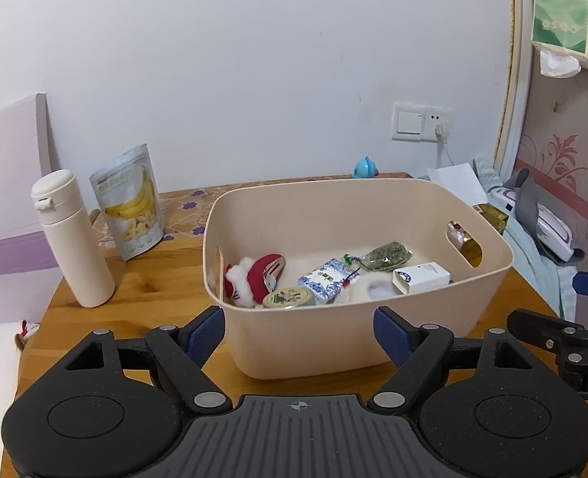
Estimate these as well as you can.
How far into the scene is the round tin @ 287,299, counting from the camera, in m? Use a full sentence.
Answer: The z-distance from the camera to the round tin @ 287,299 is 0.291 metres.
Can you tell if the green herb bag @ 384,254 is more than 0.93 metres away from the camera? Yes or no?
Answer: no
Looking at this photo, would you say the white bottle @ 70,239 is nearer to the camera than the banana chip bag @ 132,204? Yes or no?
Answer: yes
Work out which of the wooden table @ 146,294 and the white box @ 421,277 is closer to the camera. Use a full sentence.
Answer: For the wooden table @ 146,294 versus the white box @ 421,277, closer to the camera is the white box.
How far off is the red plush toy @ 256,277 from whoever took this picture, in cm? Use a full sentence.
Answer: The depth of the red plush toy @ 256,277 is 31.1 centimetres.
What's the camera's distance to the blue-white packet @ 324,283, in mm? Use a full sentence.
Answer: The blue-white packet @ 324,283 is at a depth of 345 millimetres.
